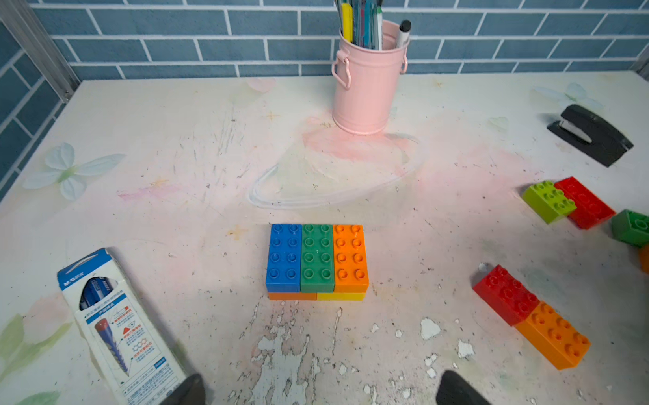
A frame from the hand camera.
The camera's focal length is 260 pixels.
[request] What's the z-distance of point x=113, y=122 from the camera (inches)?
[reply] ~16.8 inches
[request] Let me know how far beyond the blue-and-white marker box seen at x=119, y=331 point x=547, y=295 sits along the viewing direction. Give it in inches.
[reply] ~2.1 inches
[request] Find the real distance, not the image one, between the blue-and-white marker box seen at x=119, y=331 and point x=361, y=181. Give it in inches.
[reply] ~11.9 inches
[request] Looking at this photo, is point x=365, y=389 farther from the camera than point x=356, y=143? Reply YES or NO.
[reply] NO
